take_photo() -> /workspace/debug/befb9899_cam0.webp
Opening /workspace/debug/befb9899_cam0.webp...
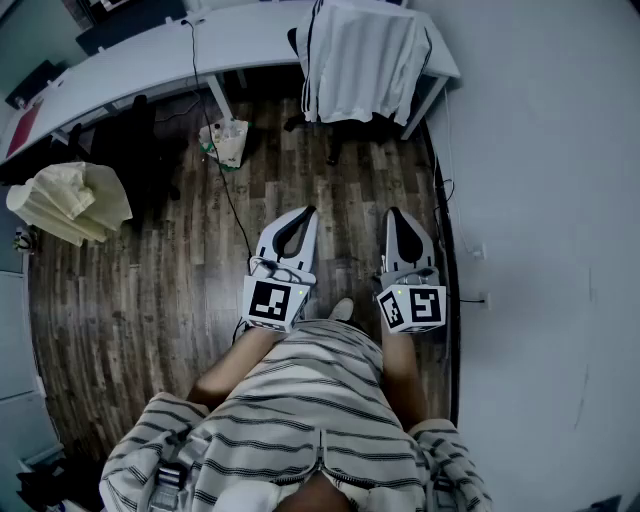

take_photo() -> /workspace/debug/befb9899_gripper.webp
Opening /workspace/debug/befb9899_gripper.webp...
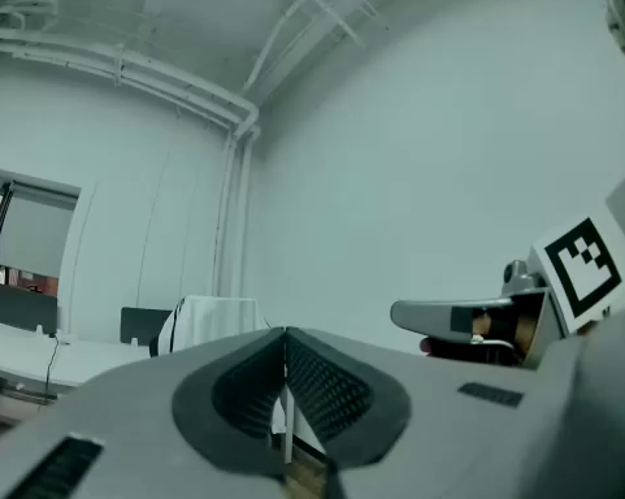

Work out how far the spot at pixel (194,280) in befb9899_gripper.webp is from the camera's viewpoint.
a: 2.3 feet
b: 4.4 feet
b
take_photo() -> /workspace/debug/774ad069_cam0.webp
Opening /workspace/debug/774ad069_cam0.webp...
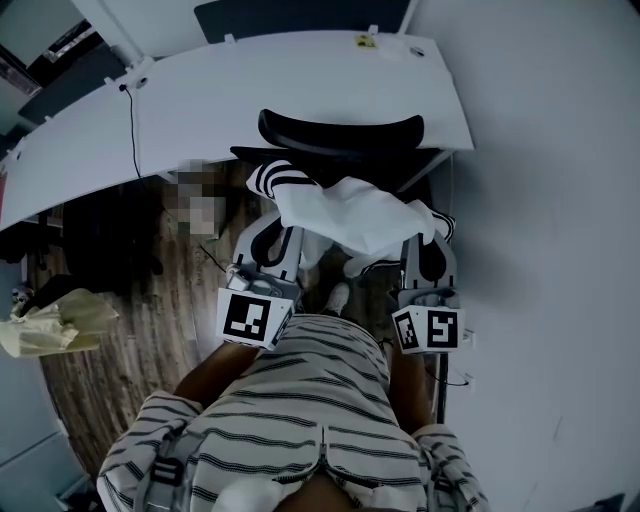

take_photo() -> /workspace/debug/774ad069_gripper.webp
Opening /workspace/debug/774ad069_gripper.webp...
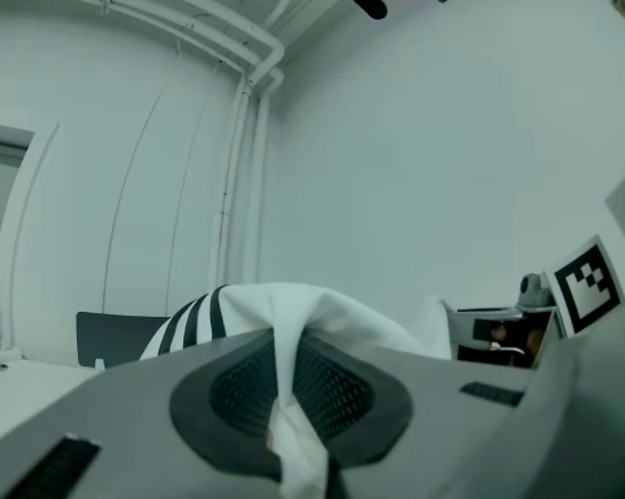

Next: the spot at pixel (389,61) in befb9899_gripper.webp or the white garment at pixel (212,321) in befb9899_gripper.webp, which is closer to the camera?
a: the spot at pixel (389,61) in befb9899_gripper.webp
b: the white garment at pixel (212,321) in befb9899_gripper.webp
b
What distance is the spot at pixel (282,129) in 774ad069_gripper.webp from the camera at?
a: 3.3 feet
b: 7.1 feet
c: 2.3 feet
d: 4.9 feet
d
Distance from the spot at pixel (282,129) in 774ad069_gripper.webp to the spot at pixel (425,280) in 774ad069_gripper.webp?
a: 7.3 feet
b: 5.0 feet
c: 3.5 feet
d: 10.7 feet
b
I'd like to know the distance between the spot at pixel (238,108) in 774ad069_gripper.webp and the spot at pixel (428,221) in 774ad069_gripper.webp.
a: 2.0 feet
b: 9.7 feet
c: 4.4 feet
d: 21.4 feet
c
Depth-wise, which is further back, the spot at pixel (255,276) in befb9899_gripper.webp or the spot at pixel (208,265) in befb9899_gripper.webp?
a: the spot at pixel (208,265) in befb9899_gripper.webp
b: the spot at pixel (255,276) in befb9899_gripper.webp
b
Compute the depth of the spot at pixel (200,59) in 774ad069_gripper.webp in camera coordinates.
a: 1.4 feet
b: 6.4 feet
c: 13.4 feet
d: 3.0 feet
d
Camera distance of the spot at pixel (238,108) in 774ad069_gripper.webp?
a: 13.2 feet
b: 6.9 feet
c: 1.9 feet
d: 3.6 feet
d
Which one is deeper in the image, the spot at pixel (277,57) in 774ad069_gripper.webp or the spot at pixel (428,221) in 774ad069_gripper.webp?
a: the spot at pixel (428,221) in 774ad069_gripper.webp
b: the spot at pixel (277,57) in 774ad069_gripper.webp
b
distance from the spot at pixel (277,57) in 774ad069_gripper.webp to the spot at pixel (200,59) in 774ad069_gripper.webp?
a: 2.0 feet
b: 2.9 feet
a
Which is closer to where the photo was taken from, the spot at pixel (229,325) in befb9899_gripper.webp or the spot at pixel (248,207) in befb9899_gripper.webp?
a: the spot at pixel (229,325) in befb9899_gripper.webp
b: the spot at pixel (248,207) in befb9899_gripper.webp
a
